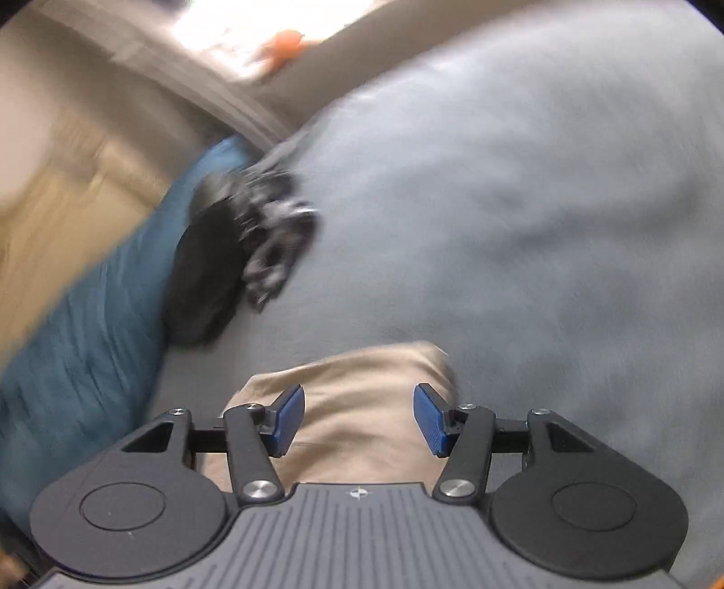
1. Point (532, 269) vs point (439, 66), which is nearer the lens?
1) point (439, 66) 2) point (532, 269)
2
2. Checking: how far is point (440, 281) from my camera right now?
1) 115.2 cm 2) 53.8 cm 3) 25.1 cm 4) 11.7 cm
3
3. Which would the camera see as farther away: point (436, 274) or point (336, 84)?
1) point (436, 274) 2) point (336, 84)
2
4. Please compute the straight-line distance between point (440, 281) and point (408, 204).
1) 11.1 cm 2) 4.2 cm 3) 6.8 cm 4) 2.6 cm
1
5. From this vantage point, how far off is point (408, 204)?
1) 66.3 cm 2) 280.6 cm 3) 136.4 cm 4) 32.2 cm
4
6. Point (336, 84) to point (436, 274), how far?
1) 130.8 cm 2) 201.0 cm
1
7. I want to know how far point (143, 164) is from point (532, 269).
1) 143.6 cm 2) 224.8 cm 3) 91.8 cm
1
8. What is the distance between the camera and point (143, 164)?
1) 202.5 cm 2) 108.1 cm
2
